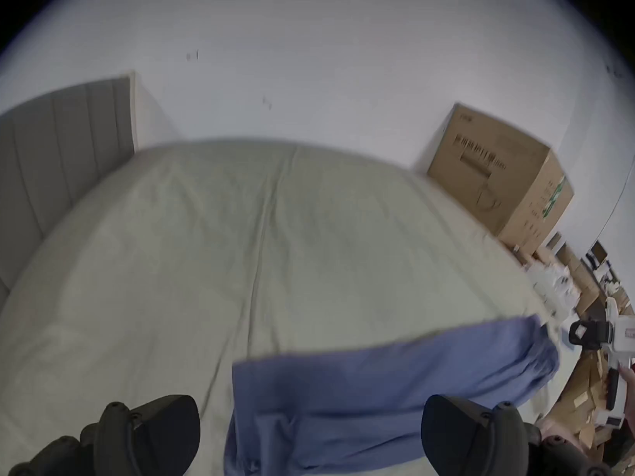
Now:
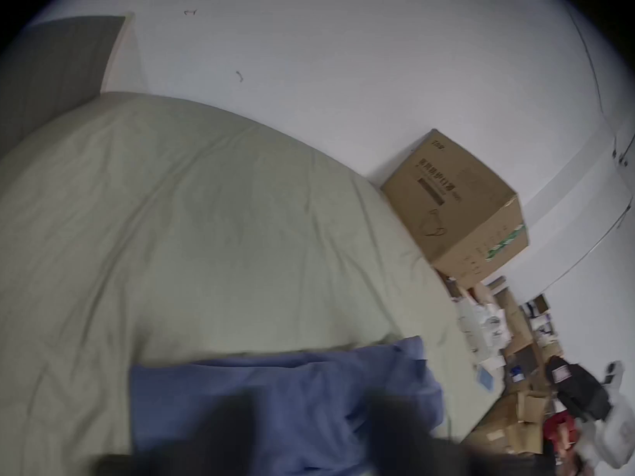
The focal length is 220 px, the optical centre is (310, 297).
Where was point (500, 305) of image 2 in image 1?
[563, 262]
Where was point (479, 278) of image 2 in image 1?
[540, 240]
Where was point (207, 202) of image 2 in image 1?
[308, 224]
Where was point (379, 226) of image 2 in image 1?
[444, 213]
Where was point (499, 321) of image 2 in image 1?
[567, 279]
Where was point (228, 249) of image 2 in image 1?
[347, 262]
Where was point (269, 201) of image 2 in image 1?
[355, 213]
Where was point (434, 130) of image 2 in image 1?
[457, 104]
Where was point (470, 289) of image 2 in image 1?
[534, 253]
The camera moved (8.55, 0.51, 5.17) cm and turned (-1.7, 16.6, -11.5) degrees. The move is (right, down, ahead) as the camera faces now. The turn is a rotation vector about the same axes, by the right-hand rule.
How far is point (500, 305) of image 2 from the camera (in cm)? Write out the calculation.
Match in image 1: (563, 262)
Lens distortion: too large to triangulate
Depth ~ 127.4 cm
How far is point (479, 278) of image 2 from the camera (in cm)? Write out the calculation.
Match in image 1: (540, 240)
Lens distortion: too large to triangulate
Depth ~ 100.2 cm
